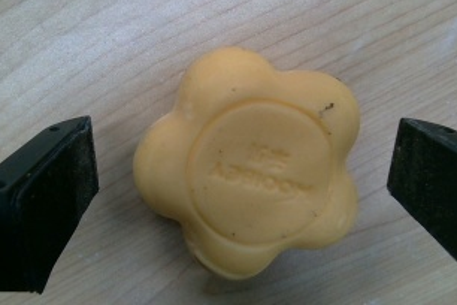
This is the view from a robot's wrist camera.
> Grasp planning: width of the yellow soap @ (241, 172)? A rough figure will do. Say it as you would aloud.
two inches
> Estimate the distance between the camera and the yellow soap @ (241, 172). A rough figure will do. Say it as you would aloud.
three inches
